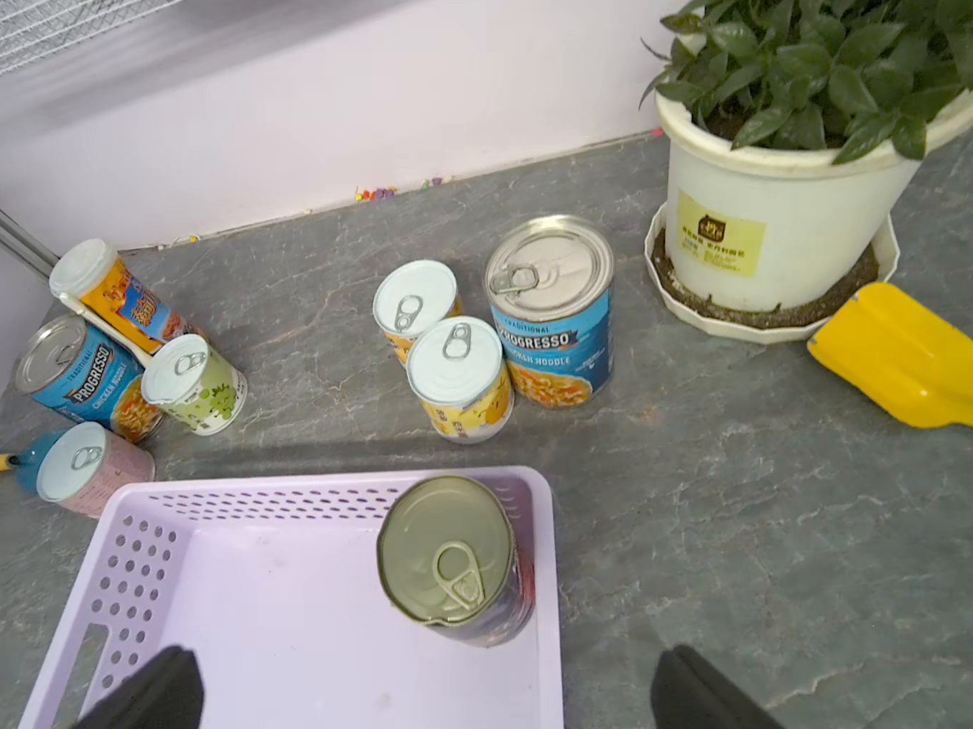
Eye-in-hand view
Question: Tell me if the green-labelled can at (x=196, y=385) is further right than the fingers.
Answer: no

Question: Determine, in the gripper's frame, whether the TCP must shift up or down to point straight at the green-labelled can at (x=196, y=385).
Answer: down

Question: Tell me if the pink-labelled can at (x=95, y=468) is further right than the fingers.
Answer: no

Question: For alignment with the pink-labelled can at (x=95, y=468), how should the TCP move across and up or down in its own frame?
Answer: left 29.3cm / down 15.2cm

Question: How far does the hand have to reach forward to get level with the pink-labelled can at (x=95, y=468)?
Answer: 29.5cm

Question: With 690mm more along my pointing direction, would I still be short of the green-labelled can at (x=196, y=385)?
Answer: no

